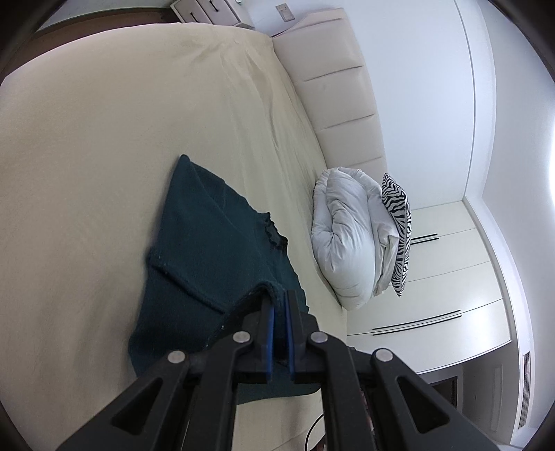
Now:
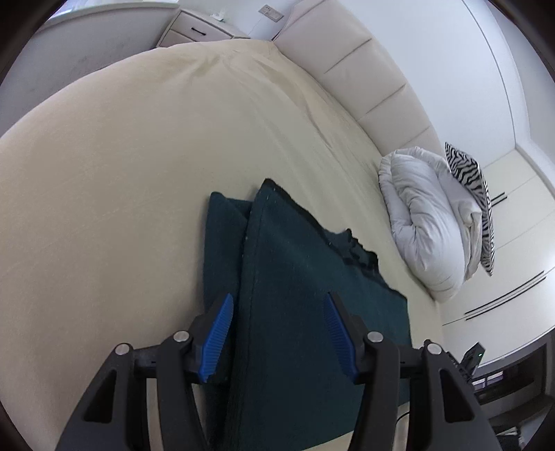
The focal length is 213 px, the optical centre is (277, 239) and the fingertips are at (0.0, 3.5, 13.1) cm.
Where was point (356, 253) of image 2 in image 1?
[269, 232]
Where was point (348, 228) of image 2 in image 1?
[268, 212]
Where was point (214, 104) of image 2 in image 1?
[201, 89]
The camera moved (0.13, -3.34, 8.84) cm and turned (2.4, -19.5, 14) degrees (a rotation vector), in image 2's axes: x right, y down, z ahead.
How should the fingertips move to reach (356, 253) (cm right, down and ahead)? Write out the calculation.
Match in image 1: (269, 232)
Lens distortion: too large to triangulate
Depth by eye ≈ 32.4 cm
Right of the camera ≈ 12.5 cm
Down from the camera ≈ 2.2 cm
Offset = (right, down, depth) - fingertips = (12.5, 2.2, 32.4) - (0.0, 3.5, 13.1) = (12.5, -1.3, 19.3) cm
Would closing now pinch that exact spot? no
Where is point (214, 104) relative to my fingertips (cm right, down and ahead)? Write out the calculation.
Match in image 1: (201, 89)
Lens distortion: too large to triangulate
Depth by eye ≈ 23.6 cm
Right of the camera ≈ -8.5 cm
Down from the camera ≈ -18.3 cm
Offset = (right, down, depth) - fingertips = (-8.5, -18.3, 23.6) - (0.0, 3.5, 13.1) = (-8.5, -21.8, 10.5) cm
Would closing now pinch that exact spot? no
